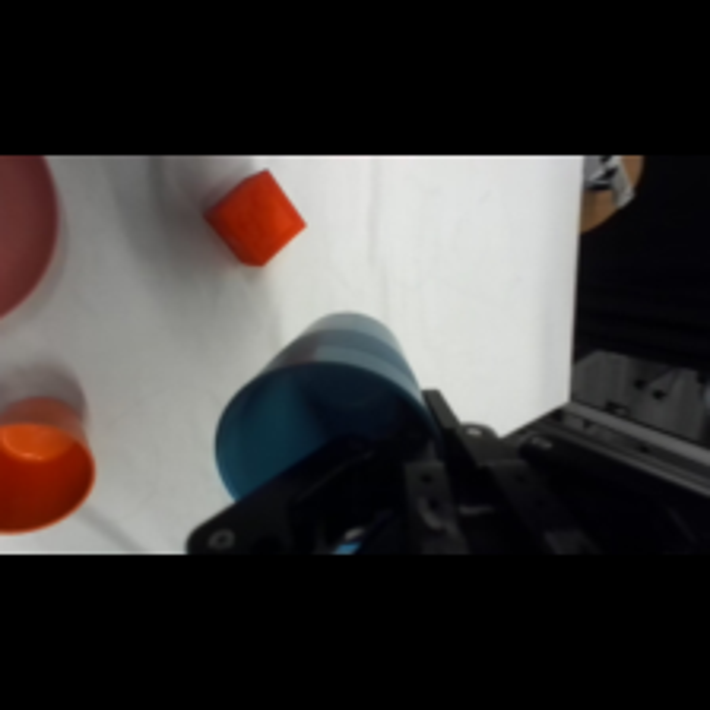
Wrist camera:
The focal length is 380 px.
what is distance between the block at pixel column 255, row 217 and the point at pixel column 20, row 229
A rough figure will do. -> 0.16 m
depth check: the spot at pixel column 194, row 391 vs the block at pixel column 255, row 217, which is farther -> the spot at pixel column 194, row 391
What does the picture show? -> A black robotic gripper is at a blue cup over a white surface, with an orange cup, a red-orange block and part of a round pinkish-red object nearby.
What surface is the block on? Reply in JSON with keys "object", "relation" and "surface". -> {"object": "block", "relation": "on", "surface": "white surface"}
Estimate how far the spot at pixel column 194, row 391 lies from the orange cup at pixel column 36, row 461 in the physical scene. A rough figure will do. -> 0.13 m
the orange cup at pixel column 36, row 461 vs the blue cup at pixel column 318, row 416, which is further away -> the orange cup
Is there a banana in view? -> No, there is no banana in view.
